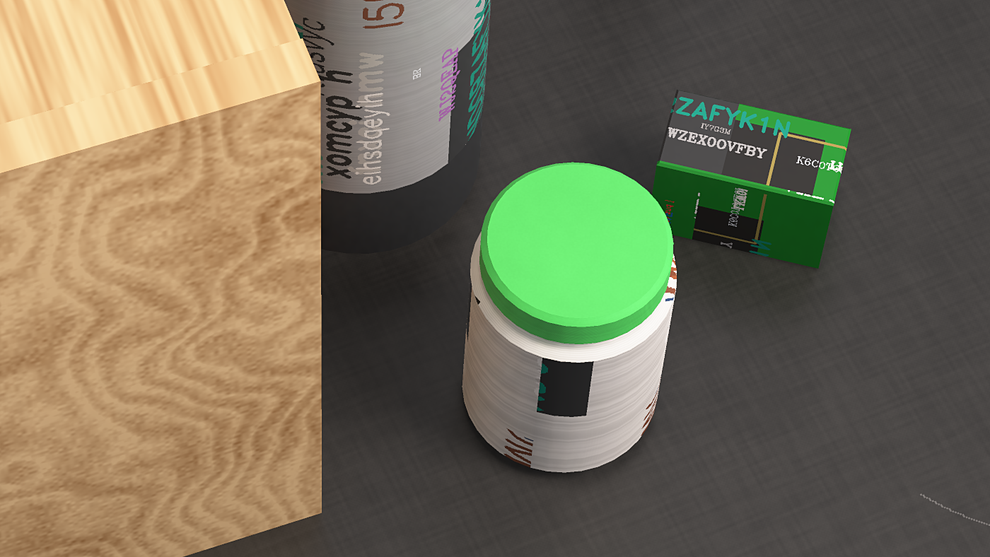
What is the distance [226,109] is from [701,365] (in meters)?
0.31

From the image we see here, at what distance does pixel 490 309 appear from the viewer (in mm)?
1093

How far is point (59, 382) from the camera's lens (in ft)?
3.31

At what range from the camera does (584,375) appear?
1.09 metres

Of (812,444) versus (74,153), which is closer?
(74,153)

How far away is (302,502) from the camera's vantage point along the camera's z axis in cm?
113.5

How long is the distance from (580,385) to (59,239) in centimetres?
22.1

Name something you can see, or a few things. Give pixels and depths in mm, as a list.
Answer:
- jar (568, 317): 1072 mm

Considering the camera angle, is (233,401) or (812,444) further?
(812,444)

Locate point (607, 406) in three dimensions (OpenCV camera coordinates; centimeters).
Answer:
(3.7, 4.2, 111.7)

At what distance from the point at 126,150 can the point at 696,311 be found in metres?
0.33

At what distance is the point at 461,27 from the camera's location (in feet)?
3.63

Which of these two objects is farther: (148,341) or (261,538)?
(261,538)

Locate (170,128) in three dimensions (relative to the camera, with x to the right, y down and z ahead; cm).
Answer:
(-8.8, -4.1, 91.8)

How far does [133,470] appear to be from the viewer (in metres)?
1.07

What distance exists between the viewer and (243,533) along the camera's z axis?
1138 mm

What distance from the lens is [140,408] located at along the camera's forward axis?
1041mm

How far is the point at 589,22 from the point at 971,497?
0.765 feet
